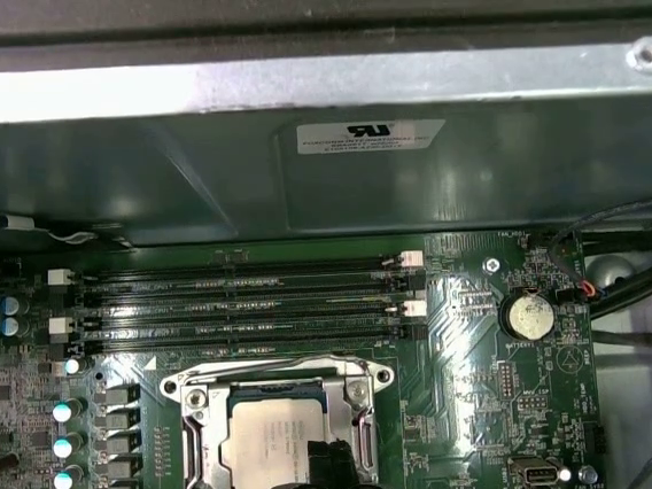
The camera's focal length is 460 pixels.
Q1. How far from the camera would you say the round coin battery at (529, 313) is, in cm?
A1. 19.9 centimetres

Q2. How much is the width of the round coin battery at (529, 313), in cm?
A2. 2.3 centimetres

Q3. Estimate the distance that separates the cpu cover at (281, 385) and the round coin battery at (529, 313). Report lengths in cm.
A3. 11.3 centimetres

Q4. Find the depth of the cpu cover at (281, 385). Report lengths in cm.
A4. 19.8 centimetres

